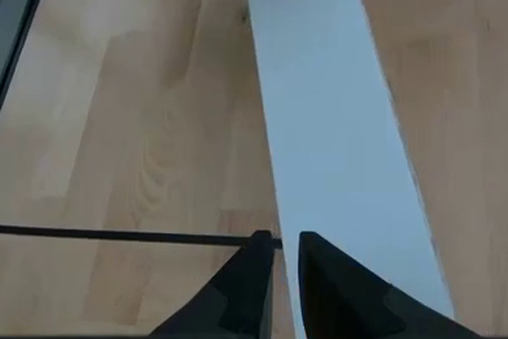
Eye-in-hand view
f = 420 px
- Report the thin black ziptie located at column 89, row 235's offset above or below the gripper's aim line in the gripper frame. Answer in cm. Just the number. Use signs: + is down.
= 9.0
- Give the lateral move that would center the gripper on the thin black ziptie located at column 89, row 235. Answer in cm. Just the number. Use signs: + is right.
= -12.4
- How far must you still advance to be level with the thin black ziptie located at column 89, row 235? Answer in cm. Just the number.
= 17.5
